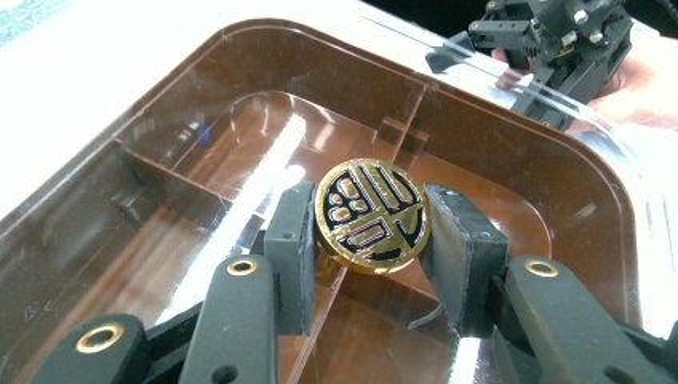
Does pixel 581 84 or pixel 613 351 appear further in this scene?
pixel 581 84

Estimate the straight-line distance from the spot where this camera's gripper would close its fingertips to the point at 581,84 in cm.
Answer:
19.2

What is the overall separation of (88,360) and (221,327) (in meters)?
0.019

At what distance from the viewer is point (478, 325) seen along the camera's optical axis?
0.257 feet

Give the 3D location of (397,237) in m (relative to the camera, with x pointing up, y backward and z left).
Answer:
(-0.012, -0.092, -0.015)

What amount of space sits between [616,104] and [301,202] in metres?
0.240

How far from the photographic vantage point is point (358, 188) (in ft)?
0.332

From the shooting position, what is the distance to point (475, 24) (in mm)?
285

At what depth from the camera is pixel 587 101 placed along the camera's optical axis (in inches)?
8.89

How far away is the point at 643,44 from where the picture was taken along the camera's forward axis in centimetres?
21.8

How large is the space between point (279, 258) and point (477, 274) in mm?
43

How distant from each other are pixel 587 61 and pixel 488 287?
0.211 meters

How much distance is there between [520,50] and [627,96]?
0.080 metres

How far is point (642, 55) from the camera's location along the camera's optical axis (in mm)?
219

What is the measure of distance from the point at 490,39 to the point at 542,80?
0.070m

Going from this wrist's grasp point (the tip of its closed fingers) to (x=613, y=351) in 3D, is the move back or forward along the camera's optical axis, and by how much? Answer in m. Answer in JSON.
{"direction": "back", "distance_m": 0.063}

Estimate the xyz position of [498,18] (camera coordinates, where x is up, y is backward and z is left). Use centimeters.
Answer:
(14.1, -28.0, -12.9)

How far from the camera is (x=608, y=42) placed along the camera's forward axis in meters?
0.208

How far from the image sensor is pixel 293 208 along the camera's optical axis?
0.088m

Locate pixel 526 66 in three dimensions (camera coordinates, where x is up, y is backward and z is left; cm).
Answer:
(10.1, -27.6, -15.0)

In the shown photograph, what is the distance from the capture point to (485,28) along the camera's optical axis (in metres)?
0.276
